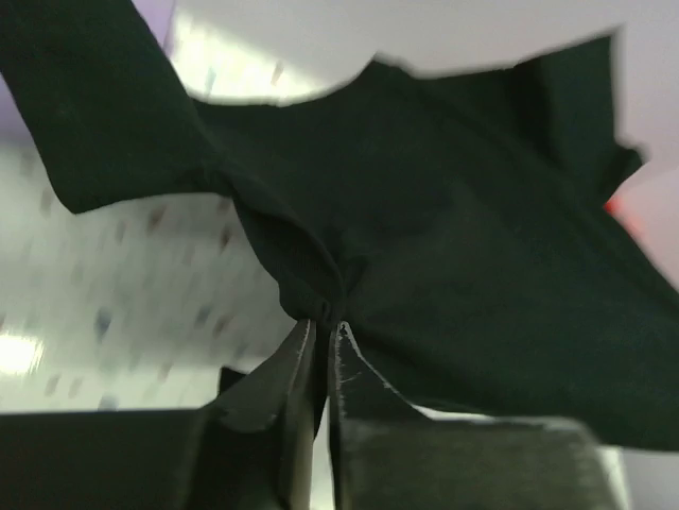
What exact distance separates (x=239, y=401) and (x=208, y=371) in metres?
0.371

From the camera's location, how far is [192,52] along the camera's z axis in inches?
21.00

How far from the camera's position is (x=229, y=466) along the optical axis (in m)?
0.041

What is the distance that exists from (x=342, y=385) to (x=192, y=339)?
374 millimetres

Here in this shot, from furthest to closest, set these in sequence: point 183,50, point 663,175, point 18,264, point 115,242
point 663,175, point 183,50, point 115,242, point 18,264

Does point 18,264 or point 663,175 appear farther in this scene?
point 663,175

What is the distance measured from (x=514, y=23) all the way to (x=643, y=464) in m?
0.773

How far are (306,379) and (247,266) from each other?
394 mm

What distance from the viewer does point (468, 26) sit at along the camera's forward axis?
0.555 meters

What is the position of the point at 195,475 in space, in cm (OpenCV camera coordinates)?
(-1.2, 1.7, 3.2)

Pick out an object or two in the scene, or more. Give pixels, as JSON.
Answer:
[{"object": "black cloth", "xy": [456, 266]}]

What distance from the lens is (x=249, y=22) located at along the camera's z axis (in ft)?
1.811

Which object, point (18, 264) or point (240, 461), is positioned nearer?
point (240, 461)

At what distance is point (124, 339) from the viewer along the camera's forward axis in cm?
38.7

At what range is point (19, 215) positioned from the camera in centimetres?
37.7

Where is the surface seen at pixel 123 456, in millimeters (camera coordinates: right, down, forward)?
(-17, 15, 31)

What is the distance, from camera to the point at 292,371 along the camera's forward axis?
93 mm

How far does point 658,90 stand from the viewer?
2.121 ft
